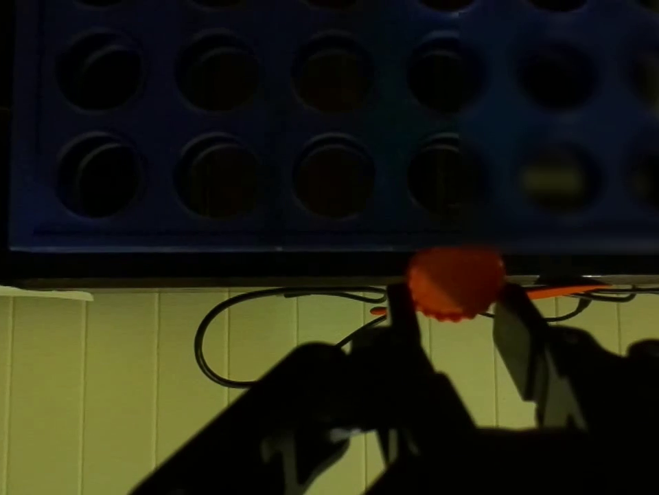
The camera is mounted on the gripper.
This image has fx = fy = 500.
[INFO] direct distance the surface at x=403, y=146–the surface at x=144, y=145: 7.8 centimeters.
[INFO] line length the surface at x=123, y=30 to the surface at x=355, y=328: 48.5 centimeters.
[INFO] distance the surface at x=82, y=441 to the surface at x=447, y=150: 61.1 centimeters.
